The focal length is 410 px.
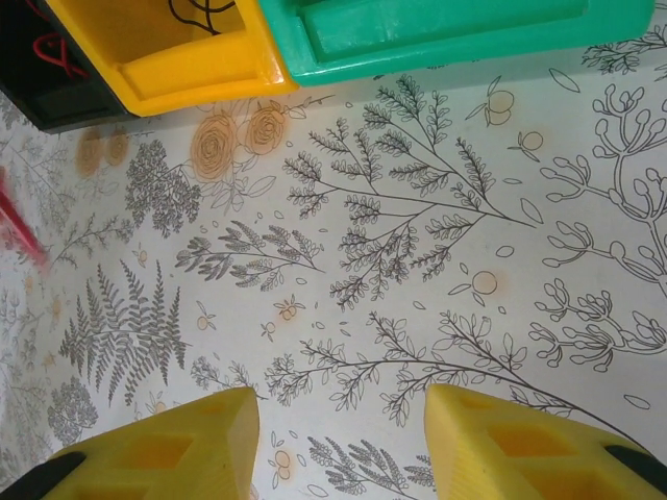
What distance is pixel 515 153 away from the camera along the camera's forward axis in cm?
15.1

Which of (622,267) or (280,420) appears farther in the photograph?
(280,420)

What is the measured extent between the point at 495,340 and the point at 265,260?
11.8 centimetres

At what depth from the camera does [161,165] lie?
0.880 ft

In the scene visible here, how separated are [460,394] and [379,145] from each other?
0.406ft

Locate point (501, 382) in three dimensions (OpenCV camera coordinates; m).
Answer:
(0.061, 0.049, 0.148)

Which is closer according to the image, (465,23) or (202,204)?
(465,23)

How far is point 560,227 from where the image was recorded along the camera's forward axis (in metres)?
0.141

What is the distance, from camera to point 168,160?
0.264 m

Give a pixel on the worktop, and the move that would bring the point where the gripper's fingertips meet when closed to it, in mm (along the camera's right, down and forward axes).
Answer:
(417, 240), offset (32, -40, 76)

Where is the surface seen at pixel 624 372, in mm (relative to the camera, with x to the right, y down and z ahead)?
(92, 39, 129)

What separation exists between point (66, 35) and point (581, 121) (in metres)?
0.244

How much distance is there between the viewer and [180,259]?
250 millimetres

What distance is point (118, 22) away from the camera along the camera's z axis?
22.2 centimetres

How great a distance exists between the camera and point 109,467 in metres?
0.060

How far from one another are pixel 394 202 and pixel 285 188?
0.062 metres

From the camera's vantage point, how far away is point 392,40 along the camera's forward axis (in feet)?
0.458

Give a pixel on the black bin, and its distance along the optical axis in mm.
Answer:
[42,88], 298 mm

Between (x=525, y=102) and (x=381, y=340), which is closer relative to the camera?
(x=525, y=102)
